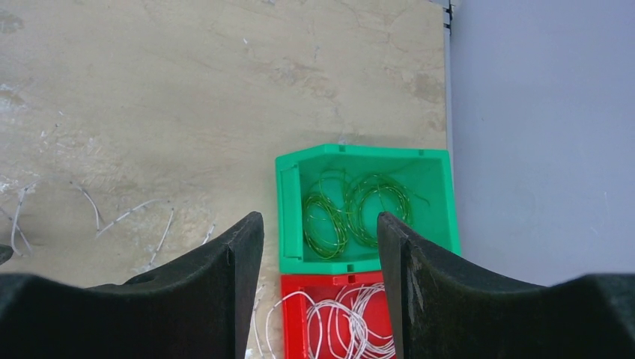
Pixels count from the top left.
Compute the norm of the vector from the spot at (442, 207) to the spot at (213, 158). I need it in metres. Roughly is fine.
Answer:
about 0.25 metres
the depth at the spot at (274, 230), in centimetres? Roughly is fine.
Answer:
about 36 centimetres
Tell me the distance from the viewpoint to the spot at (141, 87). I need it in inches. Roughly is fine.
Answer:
about 14 inches
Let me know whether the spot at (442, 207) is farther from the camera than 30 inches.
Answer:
no
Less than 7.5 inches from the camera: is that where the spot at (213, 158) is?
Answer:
no
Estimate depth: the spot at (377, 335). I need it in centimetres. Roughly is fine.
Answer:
about 36 centimetres
